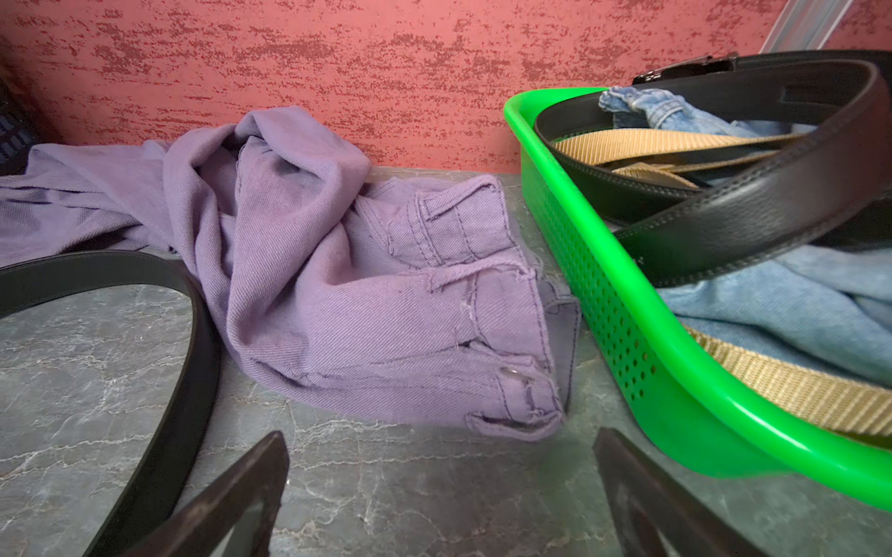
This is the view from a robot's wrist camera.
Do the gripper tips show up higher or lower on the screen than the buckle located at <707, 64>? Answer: lower
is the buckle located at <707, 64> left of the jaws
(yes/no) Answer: no
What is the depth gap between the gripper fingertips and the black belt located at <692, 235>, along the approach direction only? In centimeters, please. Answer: 7 centimeters
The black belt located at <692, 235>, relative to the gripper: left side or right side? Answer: right
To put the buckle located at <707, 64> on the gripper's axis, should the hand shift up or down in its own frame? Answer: up
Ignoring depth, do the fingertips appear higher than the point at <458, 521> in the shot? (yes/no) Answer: yes
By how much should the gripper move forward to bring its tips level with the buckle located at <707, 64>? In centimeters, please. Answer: 28 centimeters
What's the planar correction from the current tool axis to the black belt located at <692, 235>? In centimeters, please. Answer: right: 11 centimeters / up: 4 centimeters
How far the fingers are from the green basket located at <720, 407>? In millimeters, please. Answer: 96 millimeters
